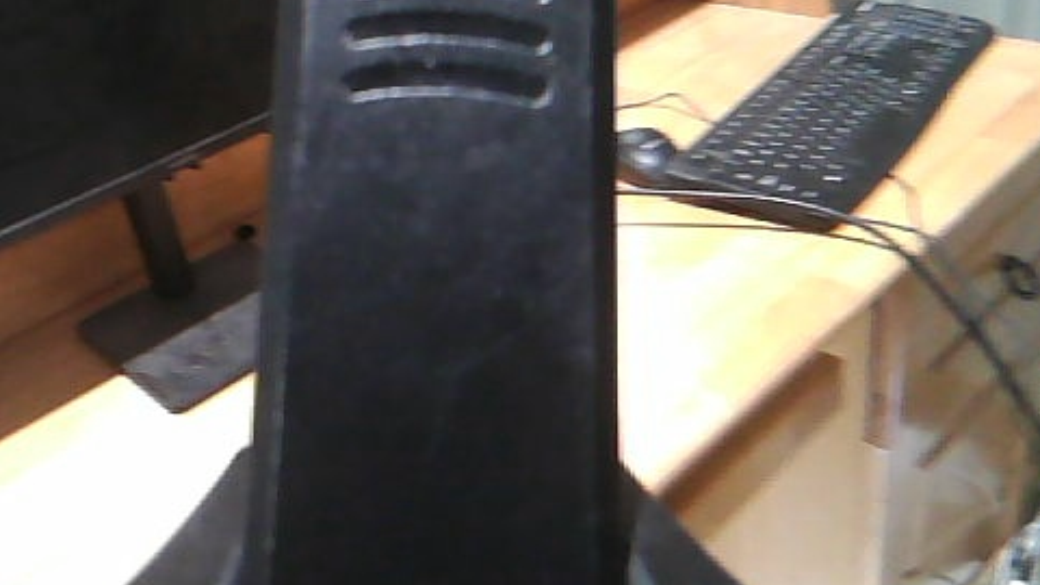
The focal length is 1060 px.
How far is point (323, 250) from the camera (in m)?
0.086
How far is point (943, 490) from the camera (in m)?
1.067
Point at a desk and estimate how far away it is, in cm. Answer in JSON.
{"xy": [18, 534], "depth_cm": 67.2}
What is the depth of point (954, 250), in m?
0.847
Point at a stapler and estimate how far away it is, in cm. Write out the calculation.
Position in the image: (438, 319)
Edge pixels: (260, 348), (613, 351)
Span in the image = √((613 − 260)² + (351 − 348)²) = 353 px
Actual span ≈ 3.0 cm
Depth = focal length × actual span / span in the image = 1060 × 3.0 / 353 = 9.0 cm
